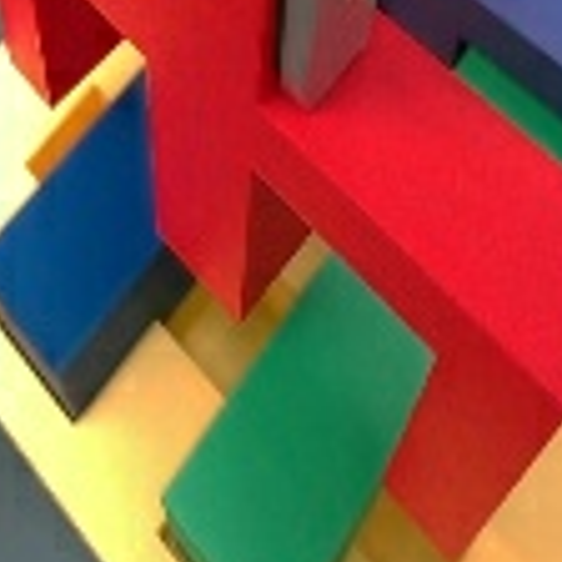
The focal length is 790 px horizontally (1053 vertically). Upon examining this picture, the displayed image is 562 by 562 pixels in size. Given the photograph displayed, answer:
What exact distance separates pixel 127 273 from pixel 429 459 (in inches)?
3.45

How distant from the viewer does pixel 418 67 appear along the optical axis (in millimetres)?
146

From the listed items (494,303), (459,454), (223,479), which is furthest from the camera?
(223,479)

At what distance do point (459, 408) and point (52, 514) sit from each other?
17.0 centimetres

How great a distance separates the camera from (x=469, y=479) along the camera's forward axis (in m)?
0.158

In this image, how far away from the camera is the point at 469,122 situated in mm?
142

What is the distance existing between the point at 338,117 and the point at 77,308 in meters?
0.095

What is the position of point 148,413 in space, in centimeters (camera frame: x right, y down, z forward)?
(-3.8, 2.8, 22.6)

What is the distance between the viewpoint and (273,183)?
0.150 metres

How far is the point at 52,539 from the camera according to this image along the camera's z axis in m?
0.266

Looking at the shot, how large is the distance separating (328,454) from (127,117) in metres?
0.093

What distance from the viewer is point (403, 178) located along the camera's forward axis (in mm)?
137

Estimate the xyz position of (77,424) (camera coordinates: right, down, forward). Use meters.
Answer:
(-0.058, 0.030, 0.224)

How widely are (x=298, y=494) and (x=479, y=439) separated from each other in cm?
5.7

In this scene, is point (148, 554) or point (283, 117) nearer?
point (283, 117)

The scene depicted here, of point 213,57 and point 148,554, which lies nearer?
point 213,57

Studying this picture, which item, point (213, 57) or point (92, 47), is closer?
point (213, 57)

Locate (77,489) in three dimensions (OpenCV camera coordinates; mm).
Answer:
(-56, 43, 218)

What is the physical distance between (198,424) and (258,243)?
0.063m

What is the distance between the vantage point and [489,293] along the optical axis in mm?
130

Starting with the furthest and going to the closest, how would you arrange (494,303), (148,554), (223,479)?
(148,554)
(223,479)
(494,303)

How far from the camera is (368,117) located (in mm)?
141

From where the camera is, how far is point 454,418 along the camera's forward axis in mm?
149
